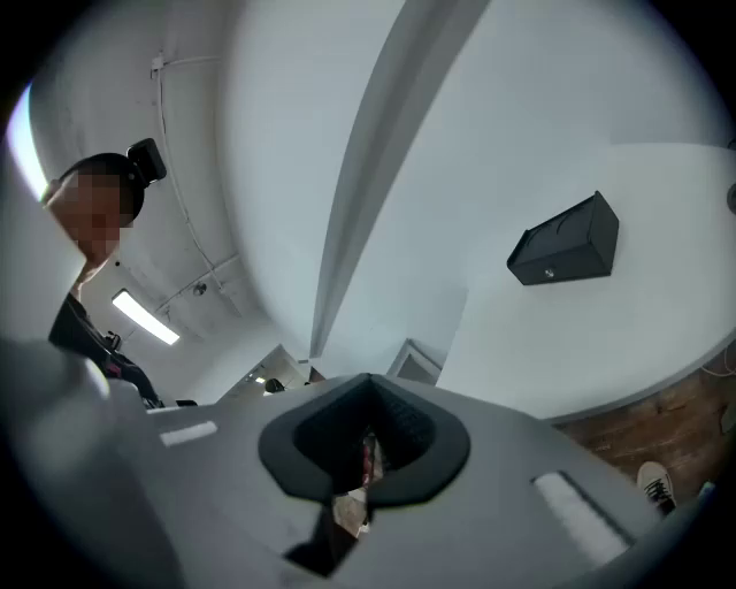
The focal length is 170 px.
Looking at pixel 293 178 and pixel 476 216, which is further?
pixel 293 178

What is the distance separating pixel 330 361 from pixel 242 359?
176.3 centimetres

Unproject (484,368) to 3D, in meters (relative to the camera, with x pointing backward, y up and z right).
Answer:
(-0.333, -0.174, 0.260)

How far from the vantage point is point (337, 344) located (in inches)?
77.36

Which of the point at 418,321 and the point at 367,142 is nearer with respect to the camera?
the point at 367,142

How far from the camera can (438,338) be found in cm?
98.3

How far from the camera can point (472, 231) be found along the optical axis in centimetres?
58.2

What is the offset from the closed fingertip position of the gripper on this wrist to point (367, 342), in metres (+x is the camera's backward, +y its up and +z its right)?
(-1.394, -0.392, -0.015)

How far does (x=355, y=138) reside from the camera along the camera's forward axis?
0.486 metres

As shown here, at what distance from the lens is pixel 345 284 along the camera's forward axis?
122.0cm

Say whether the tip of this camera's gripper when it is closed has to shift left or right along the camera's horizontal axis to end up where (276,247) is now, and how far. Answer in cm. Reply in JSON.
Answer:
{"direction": "left", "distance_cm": 72.7}

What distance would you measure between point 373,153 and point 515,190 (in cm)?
54.0

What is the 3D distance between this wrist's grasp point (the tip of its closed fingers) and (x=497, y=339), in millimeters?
406

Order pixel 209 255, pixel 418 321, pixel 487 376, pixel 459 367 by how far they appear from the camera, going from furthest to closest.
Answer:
pixel 209 255 → pixel 418 321 → pixel 459 367 → pixel 487 376

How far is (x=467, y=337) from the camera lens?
0.494 meters

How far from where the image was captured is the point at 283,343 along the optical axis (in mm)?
3010

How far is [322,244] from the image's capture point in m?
0.879

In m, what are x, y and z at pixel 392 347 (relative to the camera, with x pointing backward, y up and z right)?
(-1.325, -0.442, 0.179)

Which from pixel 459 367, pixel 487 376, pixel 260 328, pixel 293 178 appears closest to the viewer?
pixel 487 376

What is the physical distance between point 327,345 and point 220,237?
2015 mm

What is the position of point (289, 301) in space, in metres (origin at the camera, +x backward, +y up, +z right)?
(-1.745, -0.106, -0.858)

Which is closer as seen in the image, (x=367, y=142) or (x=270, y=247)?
(x=367, y=142)

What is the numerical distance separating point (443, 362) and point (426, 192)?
1.020m

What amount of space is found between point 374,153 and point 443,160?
27.5 centimetres

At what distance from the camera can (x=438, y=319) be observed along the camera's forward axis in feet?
2.968

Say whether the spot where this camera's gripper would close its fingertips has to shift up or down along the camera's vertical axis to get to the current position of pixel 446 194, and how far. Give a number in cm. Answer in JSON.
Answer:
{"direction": "up", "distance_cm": 40.8}

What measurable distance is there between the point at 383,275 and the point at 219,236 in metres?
2.241
